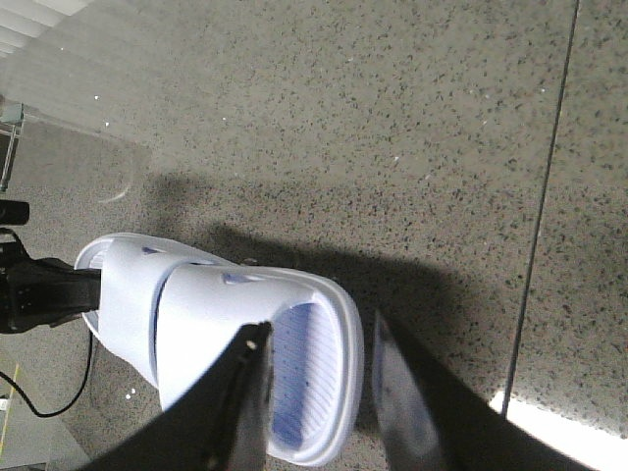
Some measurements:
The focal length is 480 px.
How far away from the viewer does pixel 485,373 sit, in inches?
about 9.8 in
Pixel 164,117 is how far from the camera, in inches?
about 22.4 in
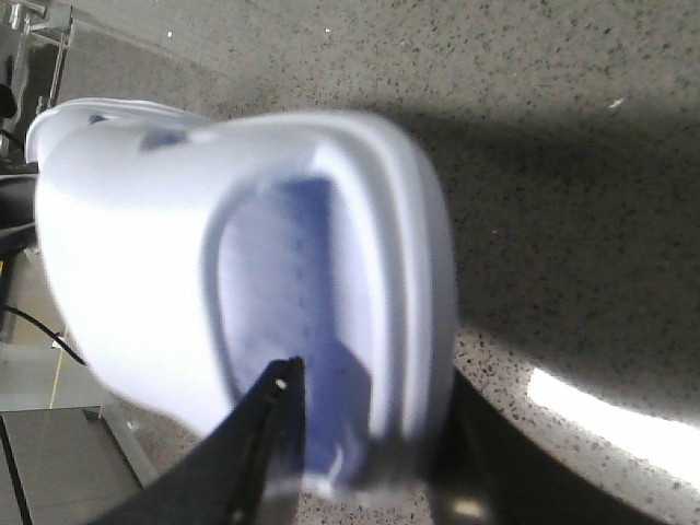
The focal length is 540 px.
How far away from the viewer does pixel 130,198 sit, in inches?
about 5.8 in
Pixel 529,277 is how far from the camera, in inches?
about 9.3 in
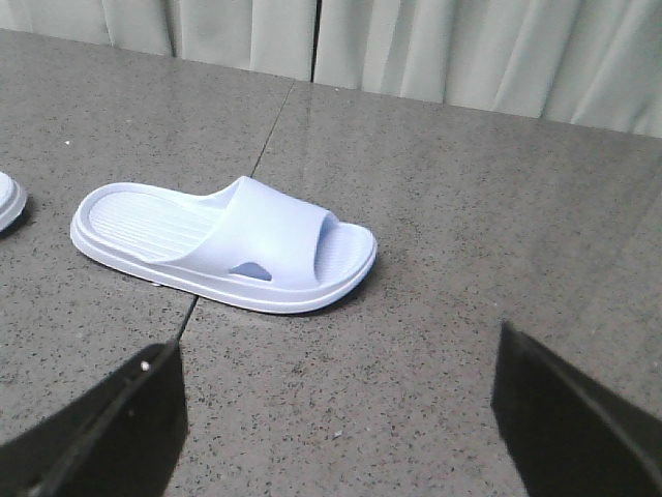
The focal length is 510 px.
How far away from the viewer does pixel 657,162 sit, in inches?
about 26.0 in
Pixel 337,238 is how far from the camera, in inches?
about 16.6 in
